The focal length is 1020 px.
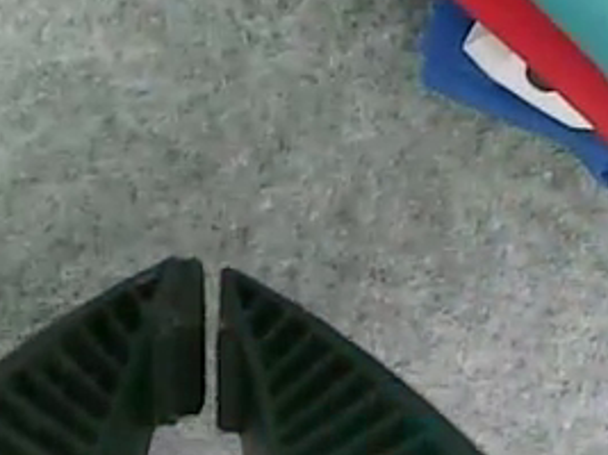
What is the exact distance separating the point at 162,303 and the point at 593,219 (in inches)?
6.07

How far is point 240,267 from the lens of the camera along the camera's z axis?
24.1cm

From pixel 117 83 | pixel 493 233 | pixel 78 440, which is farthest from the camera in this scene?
pixel 493 233

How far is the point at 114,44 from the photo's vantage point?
8.58 inches

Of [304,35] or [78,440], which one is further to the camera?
[304,35]

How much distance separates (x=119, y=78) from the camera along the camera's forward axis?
0.221 meters

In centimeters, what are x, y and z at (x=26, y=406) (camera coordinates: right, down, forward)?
(-2.7, 1.7, 10.3)

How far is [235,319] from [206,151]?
0.360 ft

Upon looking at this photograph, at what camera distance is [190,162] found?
23.0cm

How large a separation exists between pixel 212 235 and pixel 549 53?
0.092 meters

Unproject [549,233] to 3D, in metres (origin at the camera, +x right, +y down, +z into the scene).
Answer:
(0.059, 0.001, 0.250)

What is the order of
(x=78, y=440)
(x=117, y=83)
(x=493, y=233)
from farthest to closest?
(x=493, y=233)
(x=117, y=83)
(x=78, y=440)

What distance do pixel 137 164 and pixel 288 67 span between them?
1.58 inches

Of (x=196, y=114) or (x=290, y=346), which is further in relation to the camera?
(x=196, y=114)

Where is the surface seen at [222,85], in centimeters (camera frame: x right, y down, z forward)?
(-1.8, -3.1, 22.5)

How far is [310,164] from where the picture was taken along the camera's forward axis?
234 mm

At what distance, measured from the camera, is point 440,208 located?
0.798 ft

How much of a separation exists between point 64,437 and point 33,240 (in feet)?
0.447

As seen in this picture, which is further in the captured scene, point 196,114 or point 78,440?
point 196,114

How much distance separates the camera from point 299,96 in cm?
22.8

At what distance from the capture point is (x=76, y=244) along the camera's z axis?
0.233 m

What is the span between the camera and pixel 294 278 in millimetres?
244

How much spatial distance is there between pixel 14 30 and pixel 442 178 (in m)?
0.102
